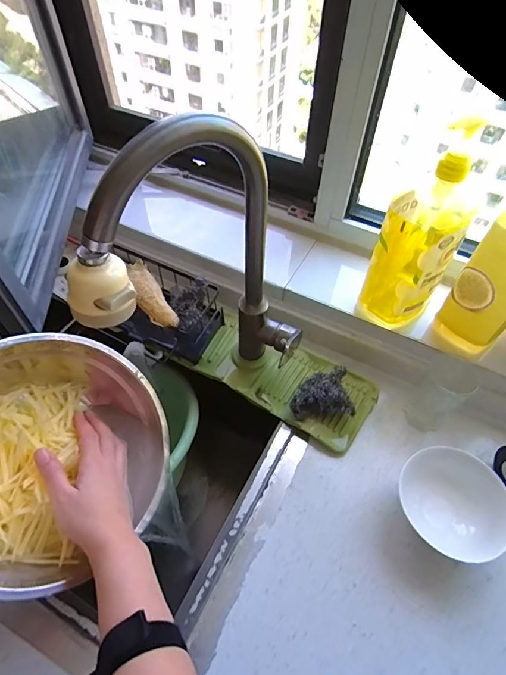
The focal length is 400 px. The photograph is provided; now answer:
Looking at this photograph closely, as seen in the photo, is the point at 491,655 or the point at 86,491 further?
the point at 491,655

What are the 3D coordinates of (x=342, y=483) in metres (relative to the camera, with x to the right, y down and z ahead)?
(0.123, 0.200, 0.543)

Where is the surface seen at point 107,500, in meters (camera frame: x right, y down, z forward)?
(-0.147, 0.165, 0.400)

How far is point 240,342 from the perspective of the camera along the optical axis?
2.053 ft

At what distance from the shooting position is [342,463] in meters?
0.560

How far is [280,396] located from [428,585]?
0.297 m

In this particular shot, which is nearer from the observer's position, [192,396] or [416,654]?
[416,654]

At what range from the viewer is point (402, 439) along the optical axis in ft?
1.919

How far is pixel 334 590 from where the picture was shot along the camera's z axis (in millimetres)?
468

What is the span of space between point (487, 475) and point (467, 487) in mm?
28

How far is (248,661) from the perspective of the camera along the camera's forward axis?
42.9 centimetres

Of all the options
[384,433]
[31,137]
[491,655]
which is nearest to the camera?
[491,655]

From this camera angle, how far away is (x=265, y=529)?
0.505m

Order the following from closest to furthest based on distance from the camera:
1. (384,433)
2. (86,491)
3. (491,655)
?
(86,491)
(491,655)
(384,433)

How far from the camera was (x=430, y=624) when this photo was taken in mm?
452

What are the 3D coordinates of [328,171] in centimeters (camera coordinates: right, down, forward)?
(11.8, -25.9, 61.7)

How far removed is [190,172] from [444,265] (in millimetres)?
537

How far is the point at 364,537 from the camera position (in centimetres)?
50.1

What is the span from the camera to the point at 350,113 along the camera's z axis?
54.3 cm

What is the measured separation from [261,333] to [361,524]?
28.4 centimetres

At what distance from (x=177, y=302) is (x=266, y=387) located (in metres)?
0.188

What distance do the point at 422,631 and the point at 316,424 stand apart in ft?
0.855
